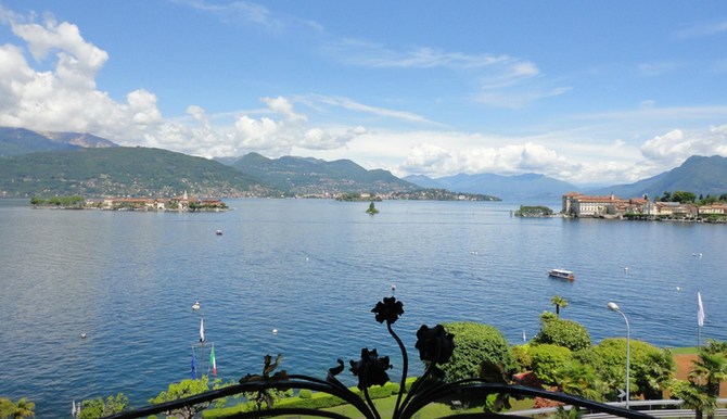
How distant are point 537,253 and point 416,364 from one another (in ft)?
176

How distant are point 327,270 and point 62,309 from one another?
2841 cm

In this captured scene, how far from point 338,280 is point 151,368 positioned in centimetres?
2681

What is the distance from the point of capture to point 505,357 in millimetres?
23844

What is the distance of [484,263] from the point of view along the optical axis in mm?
63594

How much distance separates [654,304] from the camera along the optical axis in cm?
4288

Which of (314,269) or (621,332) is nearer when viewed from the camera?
(621,332)

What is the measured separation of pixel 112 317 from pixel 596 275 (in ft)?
178

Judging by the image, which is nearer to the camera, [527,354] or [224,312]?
[527,354]

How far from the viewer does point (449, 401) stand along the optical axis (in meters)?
22.7

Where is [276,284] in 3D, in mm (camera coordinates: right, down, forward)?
(-9292, 8023, 47938)

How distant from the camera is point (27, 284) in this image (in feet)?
148

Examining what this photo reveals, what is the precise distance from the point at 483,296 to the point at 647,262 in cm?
3713

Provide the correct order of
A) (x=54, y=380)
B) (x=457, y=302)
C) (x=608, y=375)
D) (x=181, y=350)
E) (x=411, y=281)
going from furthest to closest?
(x=411, y=281) > (x=457, y=302) > (x=181, y=350) > (x=54, y=380) > (x=608, y=375)

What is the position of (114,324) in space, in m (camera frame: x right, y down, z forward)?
(-18.67, 8.58, 33.78)

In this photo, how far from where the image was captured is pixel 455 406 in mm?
22000

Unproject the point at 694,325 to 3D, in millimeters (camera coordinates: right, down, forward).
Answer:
(26966, 9400, 36656)

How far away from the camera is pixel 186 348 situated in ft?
96.3

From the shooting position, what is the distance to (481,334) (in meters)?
24.3

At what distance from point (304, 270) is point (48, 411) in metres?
36.2

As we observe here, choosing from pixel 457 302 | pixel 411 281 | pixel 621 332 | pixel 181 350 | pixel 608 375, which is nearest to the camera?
pixel 608 375

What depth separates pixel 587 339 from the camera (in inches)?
1033

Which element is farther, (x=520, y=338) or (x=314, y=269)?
(x=314, y=269)
